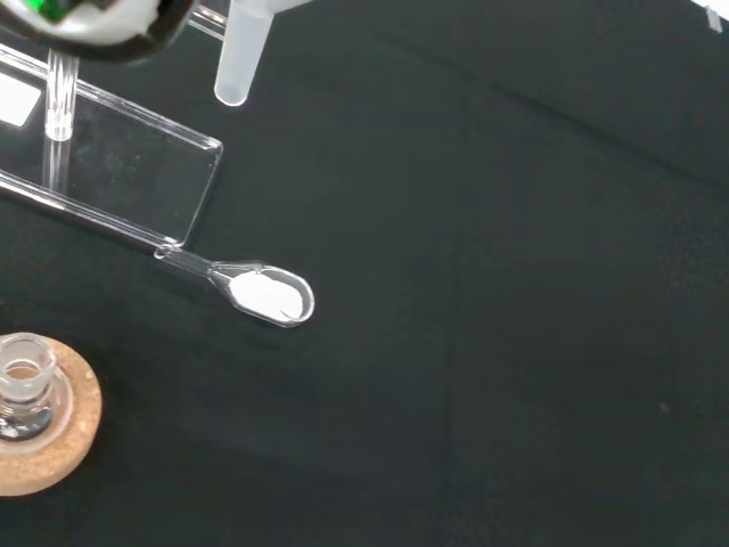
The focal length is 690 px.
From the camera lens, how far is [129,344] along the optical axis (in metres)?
0.418

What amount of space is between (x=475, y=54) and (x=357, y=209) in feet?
0.821

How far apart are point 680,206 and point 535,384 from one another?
302mm

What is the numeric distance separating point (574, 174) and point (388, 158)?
0.659 feet

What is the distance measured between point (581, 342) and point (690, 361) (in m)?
0.119

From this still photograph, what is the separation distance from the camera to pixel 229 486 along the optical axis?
0.405 m

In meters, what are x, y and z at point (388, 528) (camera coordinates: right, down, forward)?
(0.013, 0.157, 0.434)

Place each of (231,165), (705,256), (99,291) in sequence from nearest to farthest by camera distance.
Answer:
(99,291)
(231,165)
(705,256)

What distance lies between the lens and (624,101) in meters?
0.757

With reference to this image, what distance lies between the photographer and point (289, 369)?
1.487 ft

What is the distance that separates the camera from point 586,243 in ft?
2.064

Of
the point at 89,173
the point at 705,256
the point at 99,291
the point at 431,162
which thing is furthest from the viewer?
the point at 705,256

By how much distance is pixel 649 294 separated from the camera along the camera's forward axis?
63.3cm

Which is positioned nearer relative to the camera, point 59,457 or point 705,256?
point 59,457

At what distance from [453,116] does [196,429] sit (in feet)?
1.206

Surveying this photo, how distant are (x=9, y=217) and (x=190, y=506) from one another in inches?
8.02

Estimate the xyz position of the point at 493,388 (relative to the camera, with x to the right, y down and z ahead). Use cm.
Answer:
(9.3, 8.4, 51.4)

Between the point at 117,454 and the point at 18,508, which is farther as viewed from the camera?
the point at 117,454

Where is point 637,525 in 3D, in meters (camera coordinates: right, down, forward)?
(0.197, 0.184, 0.513)

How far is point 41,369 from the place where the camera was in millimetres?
313

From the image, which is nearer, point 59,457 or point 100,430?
point 59,457

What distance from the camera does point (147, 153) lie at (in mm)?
482

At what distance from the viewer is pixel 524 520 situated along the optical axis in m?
0.476
